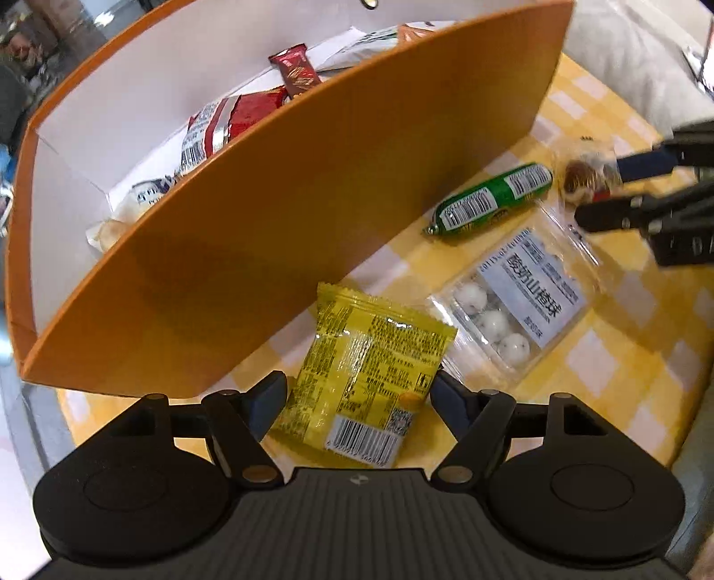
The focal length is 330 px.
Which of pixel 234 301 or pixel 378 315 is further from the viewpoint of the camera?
pixel 378 315

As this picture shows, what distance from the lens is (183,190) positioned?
0.066m

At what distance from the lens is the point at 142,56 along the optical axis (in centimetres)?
15.3

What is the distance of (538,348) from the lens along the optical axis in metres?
0.139

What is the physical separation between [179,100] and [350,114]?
0.220m

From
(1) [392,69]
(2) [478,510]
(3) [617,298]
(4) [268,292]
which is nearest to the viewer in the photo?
(2) [478,510]

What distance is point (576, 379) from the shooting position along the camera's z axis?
0.146 metres

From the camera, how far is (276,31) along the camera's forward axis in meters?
0.209

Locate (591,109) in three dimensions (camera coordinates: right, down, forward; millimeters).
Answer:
(197, -160, 196)

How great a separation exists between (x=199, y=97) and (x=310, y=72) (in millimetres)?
96

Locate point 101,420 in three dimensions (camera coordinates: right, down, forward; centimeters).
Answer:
(-17.1, 8.1, 16.2)

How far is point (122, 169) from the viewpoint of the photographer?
215 mm

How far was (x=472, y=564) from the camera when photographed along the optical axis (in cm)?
3.7

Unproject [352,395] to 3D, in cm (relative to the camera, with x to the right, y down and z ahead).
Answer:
(-0.2, 4.1, 13.6)

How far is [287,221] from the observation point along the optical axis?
4.00 inches

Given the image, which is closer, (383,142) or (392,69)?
(392,69)

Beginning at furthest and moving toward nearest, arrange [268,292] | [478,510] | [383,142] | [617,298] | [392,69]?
[617,298]
[268,292]
[383,142]
[392,69]
[478,510]

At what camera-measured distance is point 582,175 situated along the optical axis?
0.503 ft

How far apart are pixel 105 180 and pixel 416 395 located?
28.6cm

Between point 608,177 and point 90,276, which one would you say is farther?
point 608,177

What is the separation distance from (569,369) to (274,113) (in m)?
0.174

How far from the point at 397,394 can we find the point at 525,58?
161 millimetres

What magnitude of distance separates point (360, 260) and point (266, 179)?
9.3cm
